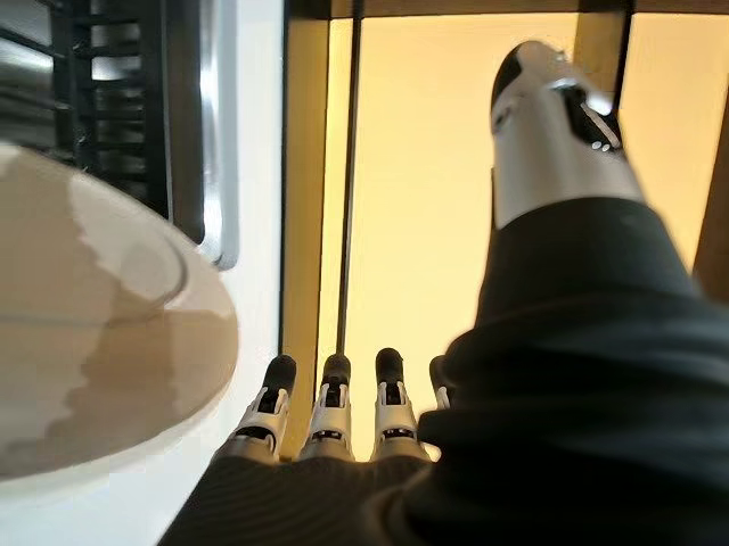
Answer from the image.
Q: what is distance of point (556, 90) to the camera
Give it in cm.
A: 6.0
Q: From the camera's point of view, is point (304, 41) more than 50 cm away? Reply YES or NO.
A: NO
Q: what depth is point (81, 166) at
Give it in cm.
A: 20.6
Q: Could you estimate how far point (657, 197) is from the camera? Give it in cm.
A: 34.1
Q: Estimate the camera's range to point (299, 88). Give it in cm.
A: 31.5
